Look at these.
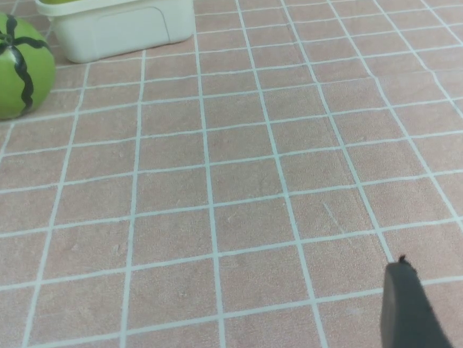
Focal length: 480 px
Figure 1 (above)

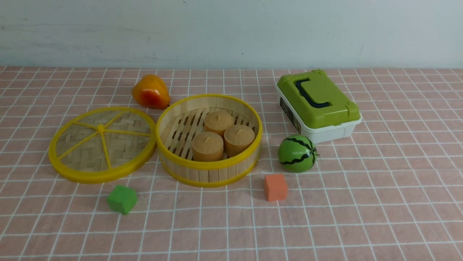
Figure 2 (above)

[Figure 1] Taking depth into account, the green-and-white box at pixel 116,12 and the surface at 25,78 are 11.0 cm apart.
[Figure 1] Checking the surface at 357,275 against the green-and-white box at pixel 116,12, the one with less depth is the surface at 357,275.
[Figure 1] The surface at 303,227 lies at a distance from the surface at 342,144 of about 8.3 cm.
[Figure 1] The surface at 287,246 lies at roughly 27.8 cm from the camera.
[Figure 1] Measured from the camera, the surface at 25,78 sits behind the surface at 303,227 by 8.6 cm.
